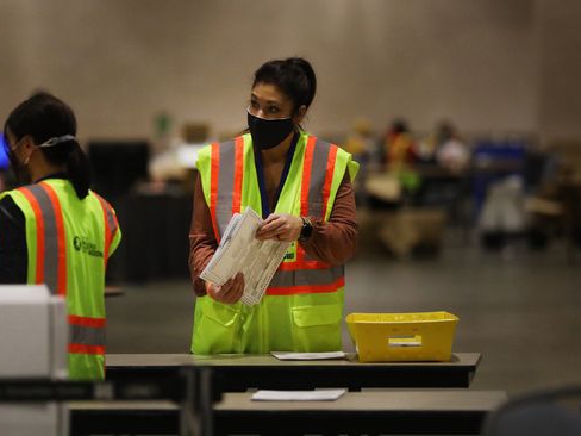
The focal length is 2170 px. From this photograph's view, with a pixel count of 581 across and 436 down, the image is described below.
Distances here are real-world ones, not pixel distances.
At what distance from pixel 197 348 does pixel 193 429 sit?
2.19 metres

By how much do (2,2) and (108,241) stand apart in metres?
31.7

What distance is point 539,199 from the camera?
29.1 meters

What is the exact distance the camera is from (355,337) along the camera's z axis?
5727 mm

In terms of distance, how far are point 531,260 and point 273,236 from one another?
66.5 ft

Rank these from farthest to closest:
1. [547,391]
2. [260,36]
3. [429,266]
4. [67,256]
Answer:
1. [260,36]
2. [429,266]
3. [67,256]
4. [547,391]

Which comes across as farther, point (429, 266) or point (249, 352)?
point (429, 266)

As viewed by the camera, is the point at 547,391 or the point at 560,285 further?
the point at 560,285

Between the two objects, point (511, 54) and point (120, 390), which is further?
point (511, 54)

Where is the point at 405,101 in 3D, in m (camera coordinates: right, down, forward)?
(2.02, -2.04, 38.13)

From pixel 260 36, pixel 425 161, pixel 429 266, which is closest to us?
pixel 429 266

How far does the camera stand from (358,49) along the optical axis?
125 ft

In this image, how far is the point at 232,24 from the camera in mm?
37670

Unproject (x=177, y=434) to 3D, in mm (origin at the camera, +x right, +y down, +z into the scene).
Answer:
(-258, 496, 4973)

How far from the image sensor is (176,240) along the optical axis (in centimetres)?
2097

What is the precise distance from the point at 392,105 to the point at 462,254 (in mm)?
10915

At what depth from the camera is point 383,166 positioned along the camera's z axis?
3057cm

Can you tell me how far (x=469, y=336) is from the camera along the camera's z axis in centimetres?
1393

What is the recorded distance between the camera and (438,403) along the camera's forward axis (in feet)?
15.8

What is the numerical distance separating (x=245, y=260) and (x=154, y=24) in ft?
105

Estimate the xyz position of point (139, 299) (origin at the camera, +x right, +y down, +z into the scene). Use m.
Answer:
(-1.23, 0.67, 17.76)

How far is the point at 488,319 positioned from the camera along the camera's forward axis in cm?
1556

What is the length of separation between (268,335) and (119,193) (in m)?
14.1
